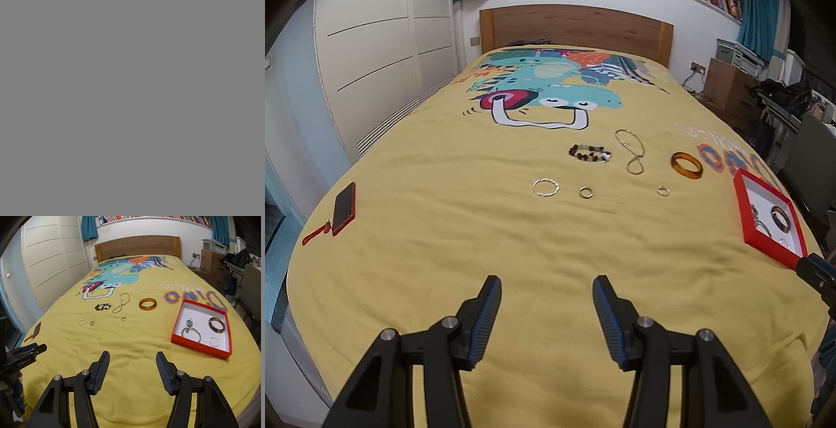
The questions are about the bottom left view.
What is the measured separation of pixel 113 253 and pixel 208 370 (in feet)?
6.65

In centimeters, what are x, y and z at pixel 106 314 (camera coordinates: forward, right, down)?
(41.2, -11.1, -5.5)

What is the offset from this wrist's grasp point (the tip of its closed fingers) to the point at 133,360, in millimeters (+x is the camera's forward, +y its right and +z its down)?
(126, 1, 50)

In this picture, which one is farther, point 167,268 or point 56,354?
point 167,268

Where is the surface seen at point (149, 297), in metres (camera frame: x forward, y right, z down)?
(0.459, 0.076, -0.144)

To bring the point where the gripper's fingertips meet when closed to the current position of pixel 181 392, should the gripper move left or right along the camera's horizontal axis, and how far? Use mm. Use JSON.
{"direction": "right", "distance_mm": 32}

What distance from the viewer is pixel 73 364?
0.874 ft

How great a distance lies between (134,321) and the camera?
14.01 inches

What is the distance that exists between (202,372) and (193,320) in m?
0.20

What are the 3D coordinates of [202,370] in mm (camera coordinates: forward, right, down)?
(194, 178, 108)

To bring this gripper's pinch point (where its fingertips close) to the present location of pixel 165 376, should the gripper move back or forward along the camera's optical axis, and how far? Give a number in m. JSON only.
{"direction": "back", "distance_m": 0.051}

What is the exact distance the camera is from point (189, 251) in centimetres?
122.9

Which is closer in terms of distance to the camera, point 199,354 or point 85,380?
point 85,380

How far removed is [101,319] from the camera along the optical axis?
0.40 metres

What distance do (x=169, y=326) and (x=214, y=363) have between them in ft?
0.63

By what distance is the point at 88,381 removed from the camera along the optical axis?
6.7 cm

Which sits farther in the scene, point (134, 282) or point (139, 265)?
point (139, 265)

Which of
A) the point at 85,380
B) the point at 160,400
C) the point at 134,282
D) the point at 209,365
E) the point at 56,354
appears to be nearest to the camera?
the point at 85,380

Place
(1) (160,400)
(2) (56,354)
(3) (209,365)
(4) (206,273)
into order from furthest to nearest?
(4) (206,273)
(2) (56,354)
(3) (209,365)
(1) (160,400)

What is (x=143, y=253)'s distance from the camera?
1406 millimetres

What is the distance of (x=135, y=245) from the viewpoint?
1327 mm

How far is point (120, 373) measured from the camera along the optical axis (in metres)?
0.23

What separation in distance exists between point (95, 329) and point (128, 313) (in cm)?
14.3

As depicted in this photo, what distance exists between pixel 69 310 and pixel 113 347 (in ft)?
1.41

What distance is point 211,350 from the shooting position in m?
0.21

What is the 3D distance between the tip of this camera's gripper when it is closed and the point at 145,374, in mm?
123

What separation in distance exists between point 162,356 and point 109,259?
1.95m
